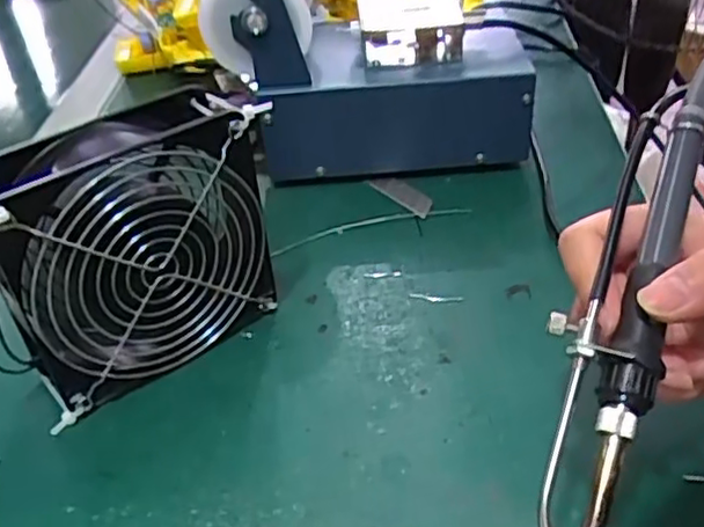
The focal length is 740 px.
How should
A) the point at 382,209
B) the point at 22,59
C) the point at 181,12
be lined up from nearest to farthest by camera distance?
1. the point at 382,209
2. the point at 181,12
3. the point at 22,59

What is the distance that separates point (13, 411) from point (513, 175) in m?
0.33

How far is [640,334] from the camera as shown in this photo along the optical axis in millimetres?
246

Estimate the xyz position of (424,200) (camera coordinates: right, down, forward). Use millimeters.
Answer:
(47, -41, 483)

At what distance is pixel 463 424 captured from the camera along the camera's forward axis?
34.5 centimetres

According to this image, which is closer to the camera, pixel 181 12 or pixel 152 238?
pixel 152 238

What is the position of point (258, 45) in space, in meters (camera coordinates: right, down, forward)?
(-0.055, -0.129, 0.454)

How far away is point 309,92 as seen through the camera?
470 mm

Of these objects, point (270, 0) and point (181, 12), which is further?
point (181, 12)

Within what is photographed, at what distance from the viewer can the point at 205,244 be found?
1.190 ft

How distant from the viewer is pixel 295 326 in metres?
0.41

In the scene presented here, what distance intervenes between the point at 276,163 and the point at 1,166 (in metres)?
0.20

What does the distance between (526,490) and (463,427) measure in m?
0.05

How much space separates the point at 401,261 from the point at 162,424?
0.16 meters

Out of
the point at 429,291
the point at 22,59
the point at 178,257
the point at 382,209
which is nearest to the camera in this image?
the point at 178,257

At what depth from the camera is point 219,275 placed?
37.6 centimetres

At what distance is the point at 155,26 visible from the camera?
24.49 inches

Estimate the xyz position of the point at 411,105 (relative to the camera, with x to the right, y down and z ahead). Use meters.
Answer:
(0.039, -0.101, 0.480)

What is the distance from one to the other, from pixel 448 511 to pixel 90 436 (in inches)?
6.75

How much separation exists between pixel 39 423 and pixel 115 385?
0.04 metres

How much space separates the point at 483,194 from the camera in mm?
490

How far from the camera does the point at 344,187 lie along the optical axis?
1.668 feet

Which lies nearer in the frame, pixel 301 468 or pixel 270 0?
pixel 301 468
